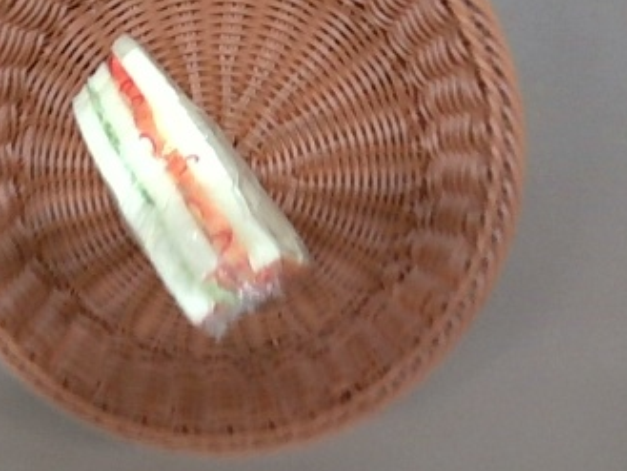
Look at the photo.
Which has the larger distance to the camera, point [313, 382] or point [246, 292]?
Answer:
That's point [313, 382].
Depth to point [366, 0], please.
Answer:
Depth: 390 mm.
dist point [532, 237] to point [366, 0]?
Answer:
Roughly 161 mm in a straight line.
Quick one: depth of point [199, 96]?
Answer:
It's 389 mm away.
